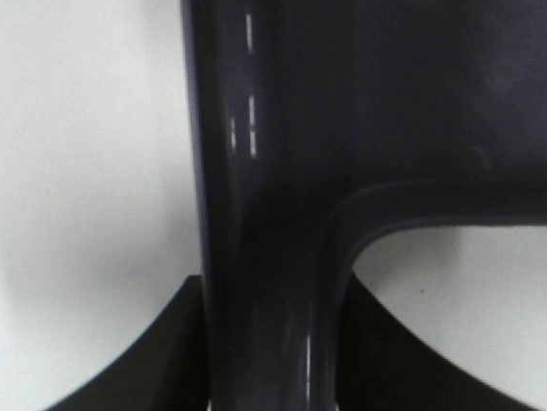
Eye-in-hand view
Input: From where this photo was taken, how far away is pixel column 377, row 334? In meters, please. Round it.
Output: 0.09
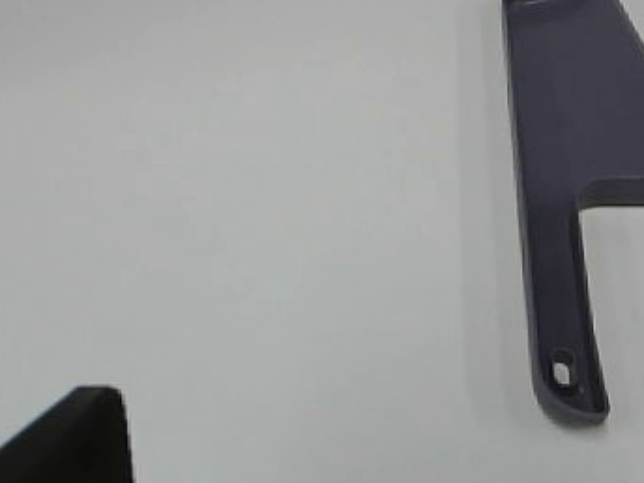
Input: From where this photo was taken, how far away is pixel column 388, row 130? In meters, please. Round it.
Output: 0.51
